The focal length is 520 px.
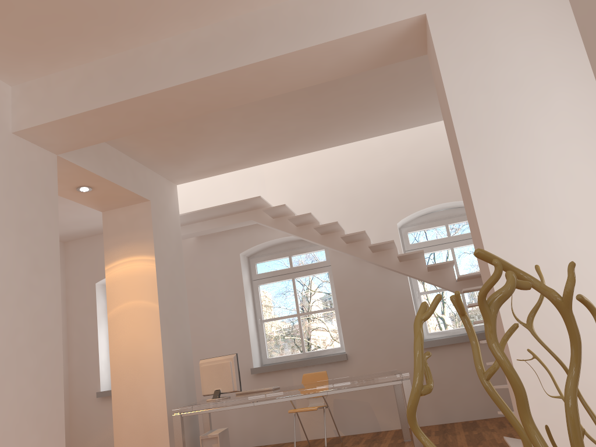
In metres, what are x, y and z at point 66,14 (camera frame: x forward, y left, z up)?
(3.38, 1.52, 1.37)

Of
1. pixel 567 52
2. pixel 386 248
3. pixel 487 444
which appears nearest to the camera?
pixel 567 52

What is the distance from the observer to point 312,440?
6.65 m

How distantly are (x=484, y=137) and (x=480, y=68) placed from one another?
44 centimetres

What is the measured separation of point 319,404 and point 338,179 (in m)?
3.05

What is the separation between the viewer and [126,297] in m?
5.68

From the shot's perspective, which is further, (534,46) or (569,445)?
(534,46)

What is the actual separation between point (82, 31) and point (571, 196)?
329 centimetres

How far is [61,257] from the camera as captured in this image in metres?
8.20

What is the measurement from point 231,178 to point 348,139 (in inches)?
94.8

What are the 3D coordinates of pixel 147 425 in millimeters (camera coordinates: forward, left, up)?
(5303, 1546, -2078)

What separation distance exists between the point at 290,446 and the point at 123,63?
16.0ft

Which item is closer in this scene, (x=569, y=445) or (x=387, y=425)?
(x=569, y=445)

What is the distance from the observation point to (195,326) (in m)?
7.45

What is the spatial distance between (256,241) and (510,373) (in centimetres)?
695

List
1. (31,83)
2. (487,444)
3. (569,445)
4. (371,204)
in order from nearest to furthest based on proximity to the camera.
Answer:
1. (569,445)
2. (31,83)
3. (487,444)
4. (371,204)

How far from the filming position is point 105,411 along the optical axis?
754 cm

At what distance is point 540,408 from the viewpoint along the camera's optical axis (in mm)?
2649

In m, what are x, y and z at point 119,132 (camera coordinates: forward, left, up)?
(4.21, 1.46, 0.74)

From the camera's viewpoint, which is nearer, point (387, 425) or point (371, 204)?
point (387, 425)

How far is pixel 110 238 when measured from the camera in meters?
5.90

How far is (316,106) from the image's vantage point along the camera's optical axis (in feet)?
16.8

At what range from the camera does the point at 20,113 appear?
13.0ft
